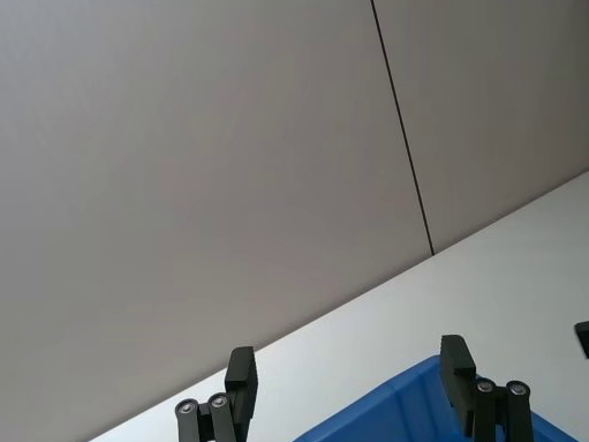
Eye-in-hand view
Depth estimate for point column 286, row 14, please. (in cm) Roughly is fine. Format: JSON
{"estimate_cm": 51}
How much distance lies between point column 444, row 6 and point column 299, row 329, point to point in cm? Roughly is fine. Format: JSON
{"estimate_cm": 47}
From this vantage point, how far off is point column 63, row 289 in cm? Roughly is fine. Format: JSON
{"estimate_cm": 47}
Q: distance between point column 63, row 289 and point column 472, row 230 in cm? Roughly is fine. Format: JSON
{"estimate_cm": 54}
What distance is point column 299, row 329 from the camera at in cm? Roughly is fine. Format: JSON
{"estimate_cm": 57}
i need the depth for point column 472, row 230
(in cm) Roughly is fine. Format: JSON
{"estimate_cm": 68}
